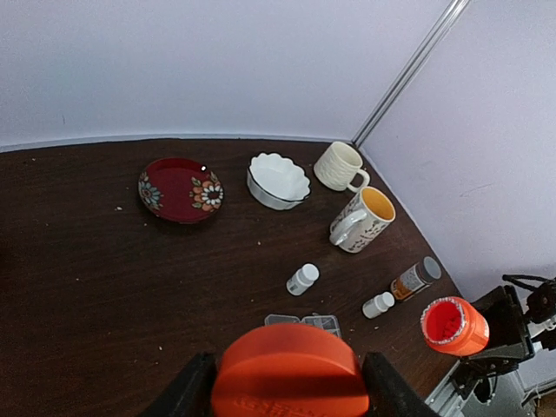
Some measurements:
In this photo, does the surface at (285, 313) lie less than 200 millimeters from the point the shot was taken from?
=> No.
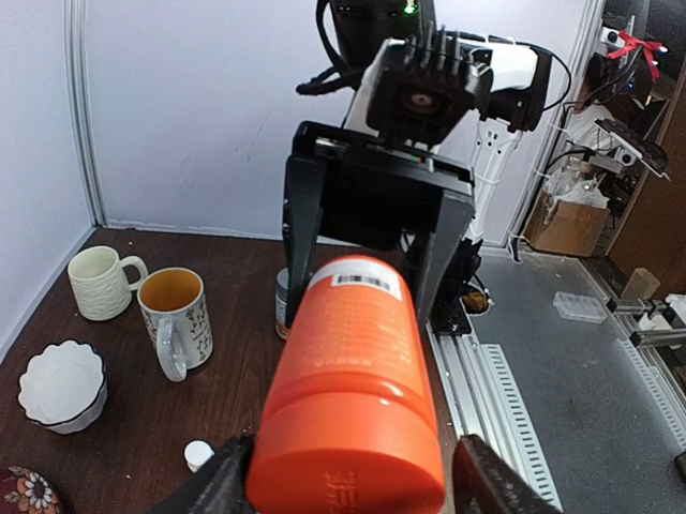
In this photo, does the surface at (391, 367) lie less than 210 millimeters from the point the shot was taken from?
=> Yes.
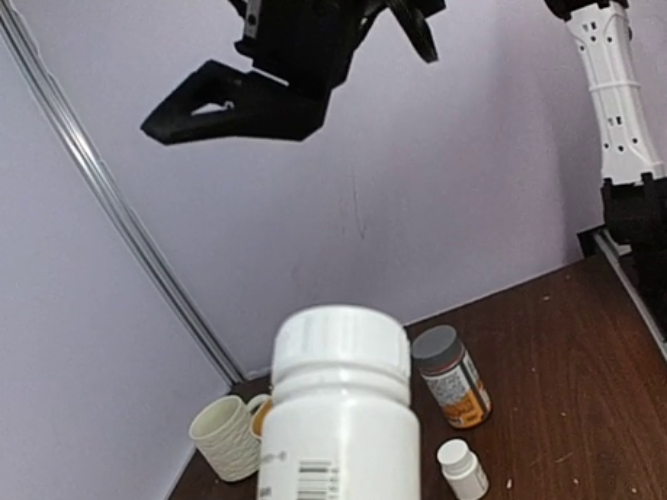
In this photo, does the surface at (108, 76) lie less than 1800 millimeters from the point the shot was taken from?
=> Yes.
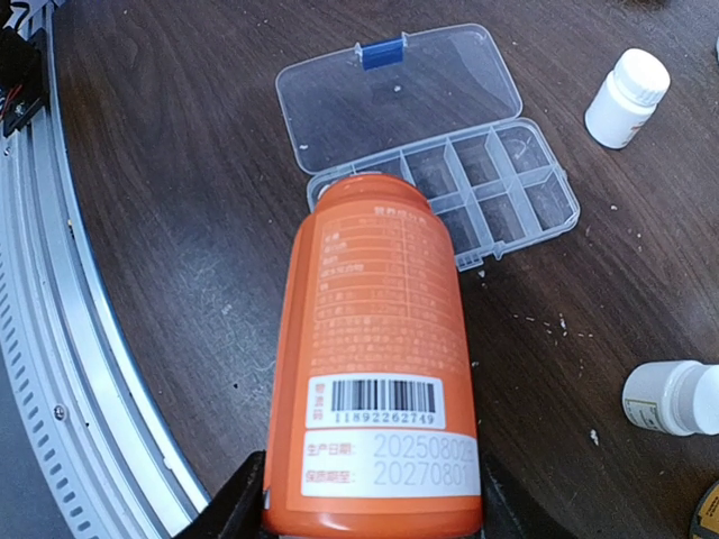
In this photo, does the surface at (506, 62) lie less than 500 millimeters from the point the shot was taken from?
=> Yes.
